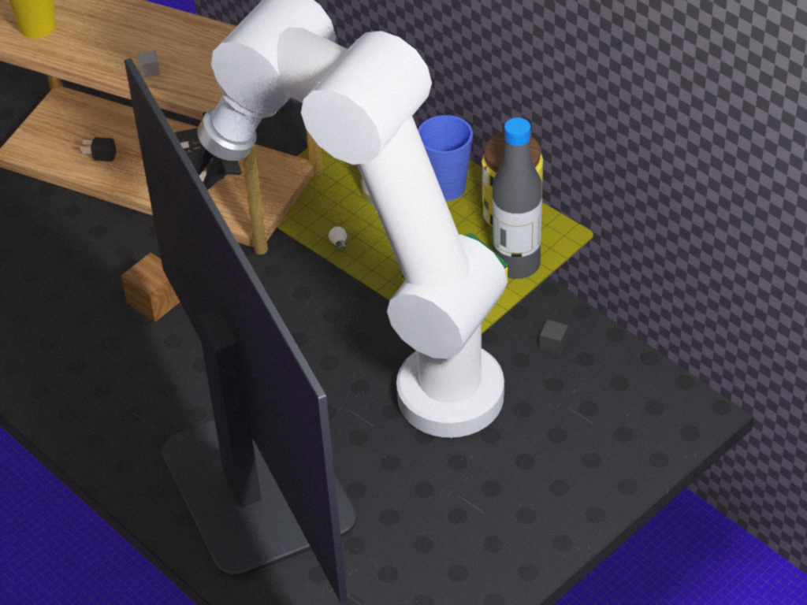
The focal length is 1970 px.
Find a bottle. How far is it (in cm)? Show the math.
Location: (517, 204)
Opposite edges: (492, 198), (541, 198)
Apparent size = 541 − 492 = 49 px
Physical size ≈ 5.8 cm
Distance = focal length × physical size / apparent size = 1970 × 5.8 / 49 = 233.2 cm
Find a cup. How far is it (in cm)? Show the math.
Location: (448, 152)
Opposite edges: (439, 116), (465, 183)
Apparent size = √((465 − 439)² + (183 − 116)²) = 72 px
Physical size ≈ 9.3 cm
Distance = focal length × physical size / apparent size = 1970 × 9.3 / 72 = 254.5 cm
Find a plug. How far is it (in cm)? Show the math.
Location: (100, 149)
Opposite edges: (80, 149), (115, 149)
Apparent size = 115 − 80 = 35 px
Physical size ≈ 4.8 cm
Distance = focal length × physical size / apparent size = 1970 × 4.8 / 35 = 270.2 cm
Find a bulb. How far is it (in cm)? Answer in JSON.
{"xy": [338, 238], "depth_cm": 251.5}
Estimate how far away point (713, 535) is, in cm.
315.9
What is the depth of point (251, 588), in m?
2.180
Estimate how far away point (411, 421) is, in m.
2.320
